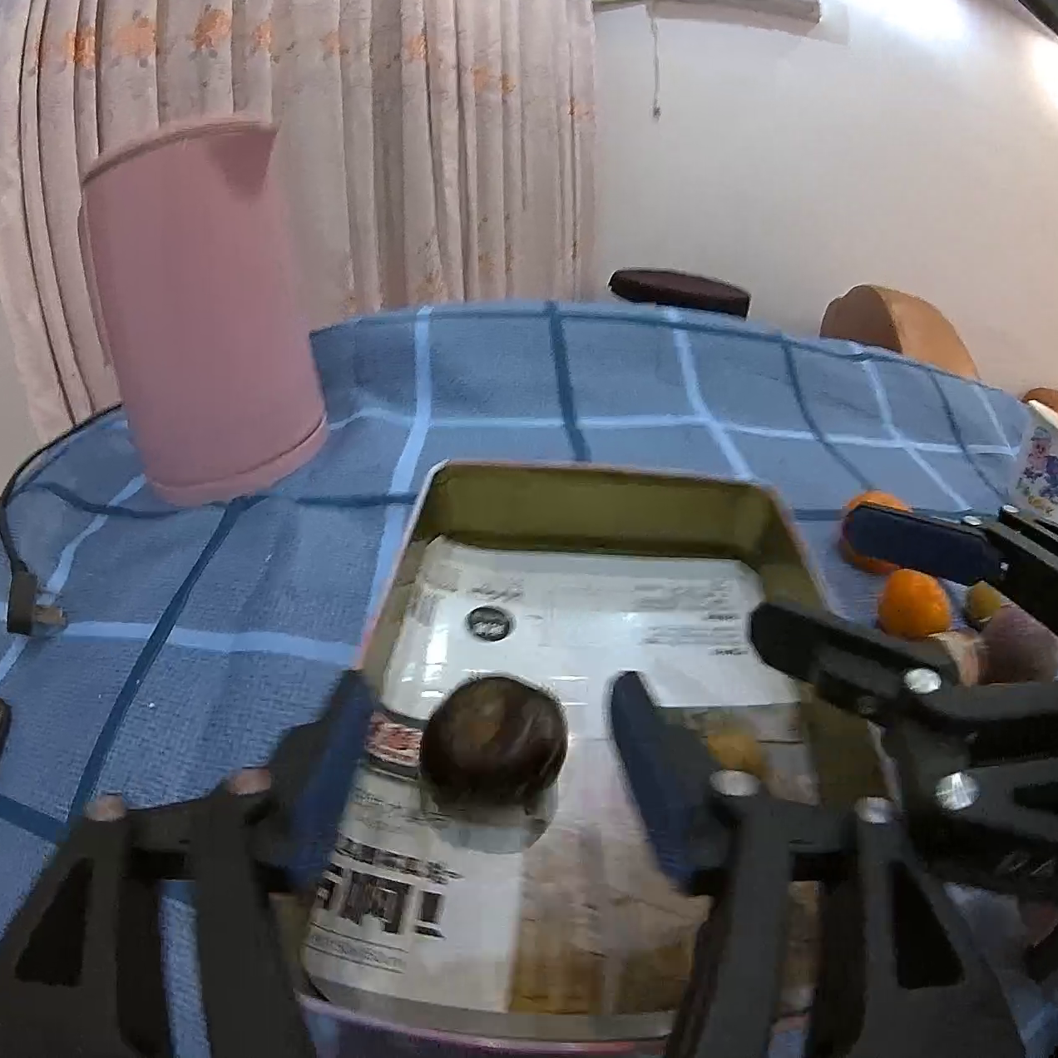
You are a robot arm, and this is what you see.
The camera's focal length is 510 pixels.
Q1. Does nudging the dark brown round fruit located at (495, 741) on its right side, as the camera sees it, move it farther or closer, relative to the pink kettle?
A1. closer

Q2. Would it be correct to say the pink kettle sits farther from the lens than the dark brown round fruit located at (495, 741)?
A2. yes

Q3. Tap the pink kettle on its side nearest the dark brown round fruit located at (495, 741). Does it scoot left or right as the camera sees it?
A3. left

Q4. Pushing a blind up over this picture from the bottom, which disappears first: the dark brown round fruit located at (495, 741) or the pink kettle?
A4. the dark brown round fruit

